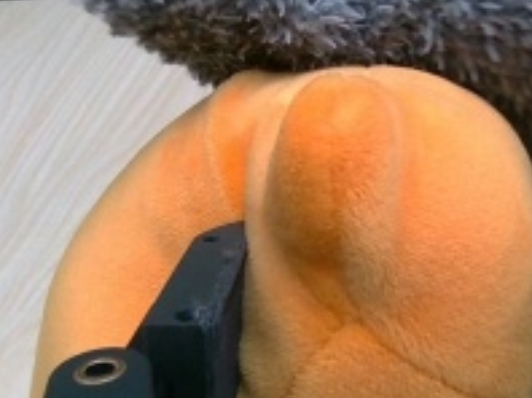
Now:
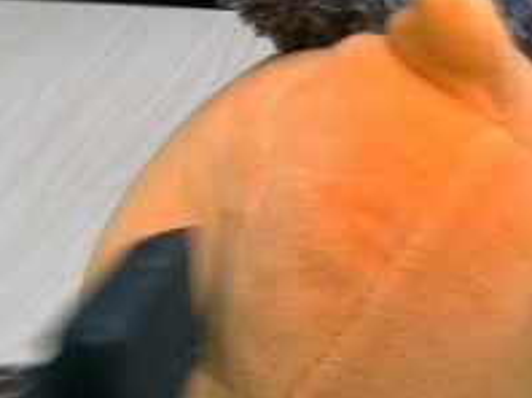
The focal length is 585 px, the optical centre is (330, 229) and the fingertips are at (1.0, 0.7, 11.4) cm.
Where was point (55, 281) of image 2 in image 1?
[43, 272]
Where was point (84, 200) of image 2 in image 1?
[65, 191]
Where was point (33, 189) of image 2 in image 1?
[17, 186]
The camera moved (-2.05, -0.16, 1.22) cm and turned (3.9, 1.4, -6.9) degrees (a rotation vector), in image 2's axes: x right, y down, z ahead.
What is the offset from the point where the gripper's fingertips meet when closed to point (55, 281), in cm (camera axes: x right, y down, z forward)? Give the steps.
In image 1: (43, 272)
Lens distortion: small
With the camera's turn undone = (43, 272) rotated by (-3.9, -1.4, 6.9) degrees = (18, 277)
Disparity in x = 18 - 55 = -37 px
Pixels from centre = 18 - 330 = -312 px
Depth = (focal length × move right - pixels from centre × move ahead) / disparity = (585 × (-2.05) - (-312) × 1.22) / (-37) = (-1199.25 - (-380.64)) / (-37) = -818.61 / (-37) = 22.1 cm
Right of the camera = (x - centre x) × depth / focal length = (55 - 330) × 22.1 / 585 = -10.4 cm
Down from the camera = (y - centre y) × depth / focal length = (281 - 229) × 22.1 / 585 = 2.0 cm
Offset = (right, down, depth) - fingertips = (-10.4, 2.0, 22.1) - (1.0, 0.7, 11.4) = (-11.4, 1.3, 10.7) cm
Between the fingers? no
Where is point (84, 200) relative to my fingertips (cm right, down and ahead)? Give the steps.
In image 1: (65, 191)
Lens distortion: small
With the camera's turn undone = (65, 191) rotated by (-3.9, -1.4, 6.9) degrees = (53, 198)
Disparity in x = 53 - 84 = -31 px
Pixels from centre = 53 - 330 = -277 px
Depth = (focal length × move right - pixels from centre × move ahead) / disparity = (585 × (-2.05) - (-277) × 1.22) / (-31) = (-1199.25 - (-337.94)) / (-31) = -861.31 / (-31) = 27.8 cm
Right of the camera = (x - centre x) × depth / focal length = (84 - 330) × 27.8 / 585 = -11.7 cm
Down from the camera = (y - centre y) × depth / focal length = (200 - 229) × 27.8 / 585 = -1.4 cm
Offset = (right, down, depth) - fingertips = (-11.7, -1.4, 27.8) - (1.0, 0.7, 11.4) = (-12.7, -2.1, 16.4) cm
Between the fingers? no
